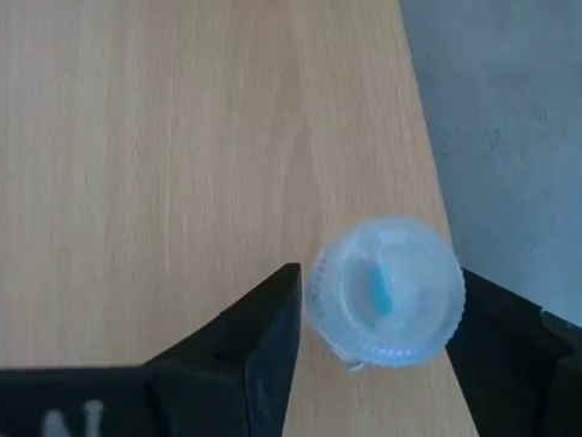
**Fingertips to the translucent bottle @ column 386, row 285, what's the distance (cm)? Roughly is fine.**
3 cm.

